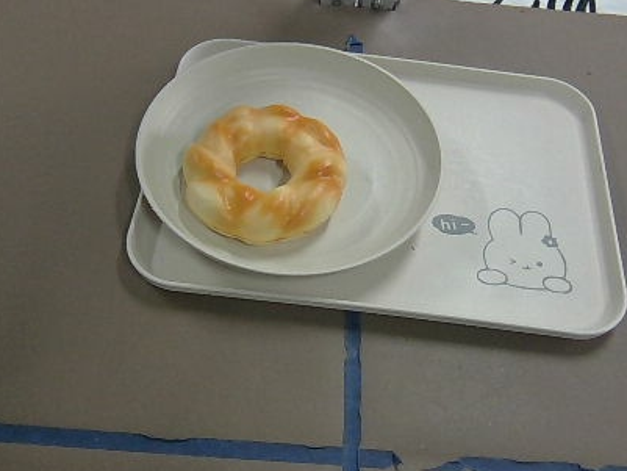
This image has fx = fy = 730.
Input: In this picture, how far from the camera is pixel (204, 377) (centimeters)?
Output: 40.4 centimeters.
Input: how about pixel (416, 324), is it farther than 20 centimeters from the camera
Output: Yes.
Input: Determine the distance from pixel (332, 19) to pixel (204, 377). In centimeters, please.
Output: 32.6 centimeters.
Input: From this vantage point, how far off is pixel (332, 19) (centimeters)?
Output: 59.3 centimeters.
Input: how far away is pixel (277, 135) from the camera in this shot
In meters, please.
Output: 0.472 meters.
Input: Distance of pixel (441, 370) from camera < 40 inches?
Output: Yes.
